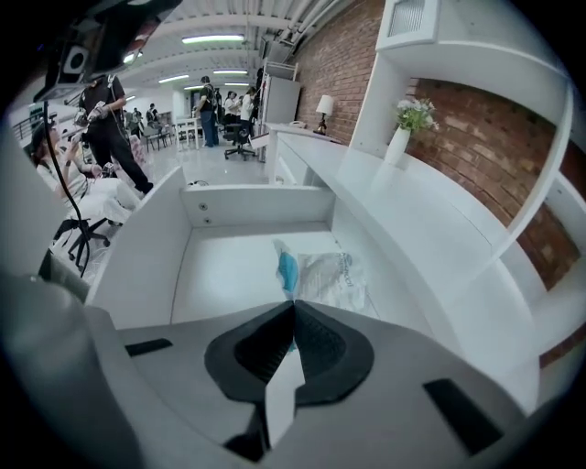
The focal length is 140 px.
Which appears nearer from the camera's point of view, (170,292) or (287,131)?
(170,292)

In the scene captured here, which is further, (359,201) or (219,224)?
(219,224)

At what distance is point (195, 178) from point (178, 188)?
6.837ft

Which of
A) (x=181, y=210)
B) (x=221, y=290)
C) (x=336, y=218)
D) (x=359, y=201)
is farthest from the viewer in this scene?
(x=336, y=218)

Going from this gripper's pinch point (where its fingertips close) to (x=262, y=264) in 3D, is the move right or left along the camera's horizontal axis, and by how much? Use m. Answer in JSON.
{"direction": "left", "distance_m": 0.044}

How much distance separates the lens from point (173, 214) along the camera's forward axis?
168 millimetres

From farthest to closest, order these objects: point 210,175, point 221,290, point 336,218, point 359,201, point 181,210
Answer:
point 210,175
point 336,218
point 181,210
point 221,290
point 359,201

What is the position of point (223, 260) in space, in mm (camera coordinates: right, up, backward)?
(-111, -43, -202)

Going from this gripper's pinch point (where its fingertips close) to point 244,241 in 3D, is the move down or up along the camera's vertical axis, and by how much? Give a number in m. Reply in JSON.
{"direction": "up", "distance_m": 0.039}

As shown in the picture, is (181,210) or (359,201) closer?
(359,201)

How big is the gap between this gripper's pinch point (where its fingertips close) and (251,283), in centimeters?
9.8

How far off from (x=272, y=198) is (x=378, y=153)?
76.2 cm

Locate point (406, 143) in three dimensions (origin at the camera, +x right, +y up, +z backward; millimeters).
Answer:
(510, 409, -461)

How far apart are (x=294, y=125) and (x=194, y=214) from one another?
216.9 cm

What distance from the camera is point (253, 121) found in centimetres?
220.2

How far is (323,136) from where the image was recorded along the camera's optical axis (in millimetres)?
1181

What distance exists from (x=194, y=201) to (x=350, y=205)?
0.24 m

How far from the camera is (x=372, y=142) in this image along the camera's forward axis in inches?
23.75

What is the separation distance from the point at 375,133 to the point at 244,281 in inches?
33.71

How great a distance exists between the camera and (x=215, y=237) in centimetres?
22.8

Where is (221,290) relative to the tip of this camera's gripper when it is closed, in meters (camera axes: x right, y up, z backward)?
(-0.094, -0.026, -0.062)

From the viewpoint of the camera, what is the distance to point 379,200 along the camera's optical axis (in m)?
0.18

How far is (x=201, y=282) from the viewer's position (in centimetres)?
16.9

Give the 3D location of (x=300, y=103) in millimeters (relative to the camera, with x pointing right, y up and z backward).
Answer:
(101, 2197, -1849)

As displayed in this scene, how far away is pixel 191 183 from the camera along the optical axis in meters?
1.48

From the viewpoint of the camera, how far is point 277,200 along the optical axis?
9.75 inches

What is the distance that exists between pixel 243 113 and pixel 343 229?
3.21 metres
